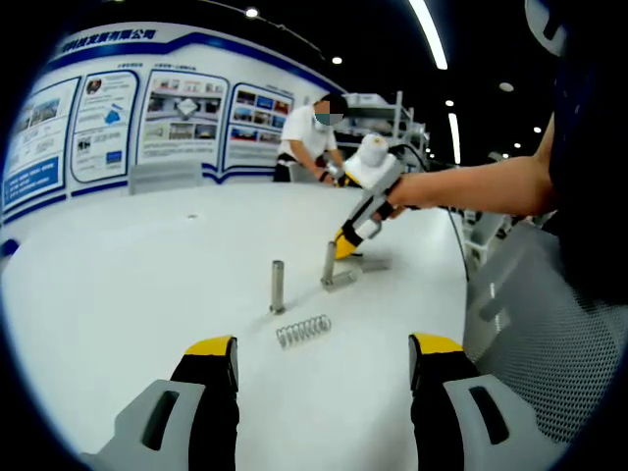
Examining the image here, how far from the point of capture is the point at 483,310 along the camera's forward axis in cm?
24.8

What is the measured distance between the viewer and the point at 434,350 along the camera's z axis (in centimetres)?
8.0

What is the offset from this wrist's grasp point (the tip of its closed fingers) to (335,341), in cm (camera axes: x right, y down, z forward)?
(1.2, 3.9, 7.0)

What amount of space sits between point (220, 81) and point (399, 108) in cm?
202.2

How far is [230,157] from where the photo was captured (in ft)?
7.043

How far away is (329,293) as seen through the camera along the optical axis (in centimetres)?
26.3

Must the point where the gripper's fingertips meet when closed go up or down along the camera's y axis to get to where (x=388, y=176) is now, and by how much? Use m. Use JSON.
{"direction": "up", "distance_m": 0.150}

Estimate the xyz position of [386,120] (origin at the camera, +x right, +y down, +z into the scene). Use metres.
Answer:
(0.963, -1.739, 2.511)

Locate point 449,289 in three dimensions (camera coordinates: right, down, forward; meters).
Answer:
(0.225, 0.083, 0.300)

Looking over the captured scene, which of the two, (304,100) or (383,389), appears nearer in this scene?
(383,389)

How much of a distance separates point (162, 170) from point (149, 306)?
0.954m

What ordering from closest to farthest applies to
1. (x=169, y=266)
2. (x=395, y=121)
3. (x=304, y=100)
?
(x=169, y=266), (x=395, y=121), (x=304, y=100)

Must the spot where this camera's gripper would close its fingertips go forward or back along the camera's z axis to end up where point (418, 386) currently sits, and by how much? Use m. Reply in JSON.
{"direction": "back", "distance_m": 0.046}

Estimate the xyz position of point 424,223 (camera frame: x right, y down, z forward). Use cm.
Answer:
(44.8, -7.7, 80.3)

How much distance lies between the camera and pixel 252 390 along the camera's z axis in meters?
0.122

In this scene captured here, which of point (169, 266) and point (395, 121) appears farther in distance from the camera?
point (395, 121)

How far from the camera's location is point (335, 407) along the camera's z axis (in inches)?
4.64

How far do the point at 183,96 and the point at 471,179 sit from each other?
7.884 ft

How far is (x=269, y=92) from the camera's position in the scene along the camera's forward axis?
2.144 meters

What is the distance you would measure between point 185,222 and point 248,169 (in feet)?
7.316

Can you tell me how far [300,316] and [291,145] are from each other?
1.399 metres

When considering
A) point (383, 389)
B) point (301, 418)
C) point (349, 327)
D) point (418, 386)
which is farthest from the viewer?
point (349, 327)

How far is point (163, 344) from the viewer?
0.133m

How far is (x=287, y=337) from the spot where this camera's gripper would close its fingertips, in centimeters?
7.8

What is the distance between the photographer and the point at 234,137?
208.0 centimetres

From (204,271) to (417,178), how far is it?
1.111 feet

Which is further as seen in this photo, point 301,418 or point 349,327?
point 349,327
